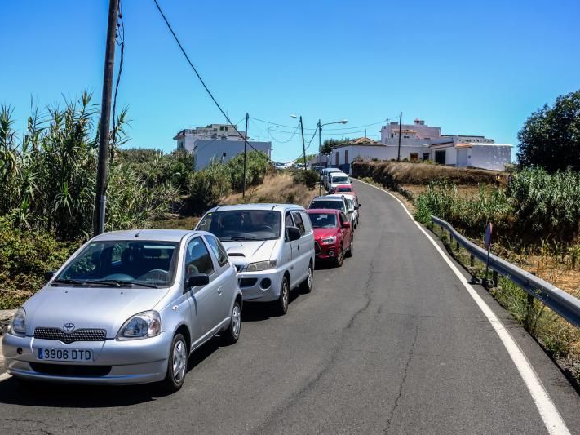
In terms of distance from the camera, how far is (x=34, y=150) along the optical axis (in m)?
13.1

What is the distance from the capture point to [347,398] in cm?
590

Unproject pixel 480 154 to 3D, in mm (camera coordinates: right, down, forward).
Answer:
(22932, -7546, 73081)

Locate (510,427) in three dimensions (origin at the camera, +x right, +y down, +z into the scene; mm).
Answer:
(1892, 1802, 5229)

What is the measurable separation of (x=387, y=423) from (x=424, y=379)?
1.49 m

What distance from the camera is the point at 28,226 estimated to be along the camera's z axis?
1250 centimetres

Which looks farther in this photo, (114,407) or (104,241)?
(104,241)

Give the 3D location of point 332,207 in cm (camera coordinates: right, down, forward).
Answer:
(182, -42, 2602)

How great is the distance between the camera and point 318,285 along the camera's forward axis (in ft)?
46.0

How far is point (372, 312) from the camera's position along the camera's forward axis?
10.6 meters

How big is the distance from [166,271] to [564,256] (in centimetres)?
2086

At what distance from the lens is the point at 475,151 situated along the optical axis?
239 feet

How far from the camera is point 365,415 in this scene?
17.9 feet

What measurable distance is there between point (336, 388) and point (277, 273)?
12.9 feet

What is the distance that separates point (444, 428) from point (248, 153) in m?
69.0

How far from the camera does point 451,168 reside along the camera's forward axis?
61097 millimetres

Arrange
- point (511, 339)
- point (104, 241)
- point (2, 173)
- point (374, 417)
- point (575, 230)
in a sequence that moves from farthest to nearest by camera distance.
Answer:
point (575, 230) → point (2, 173) → point (511, 339) → point (104, 241) → point (374, 417)

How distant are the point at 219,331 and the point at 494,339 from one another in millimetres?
3883

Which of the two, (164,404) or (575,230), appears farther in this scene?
(575,230)

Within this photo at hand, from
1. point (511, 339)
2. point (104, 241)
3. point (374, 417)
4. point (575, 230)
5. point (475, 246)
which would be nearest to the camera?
point (374, 417)

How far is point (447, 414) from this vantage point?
5.52 meters

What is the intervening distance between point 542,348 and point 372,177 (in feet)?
218

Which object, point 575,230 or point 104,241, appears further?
point 575,230
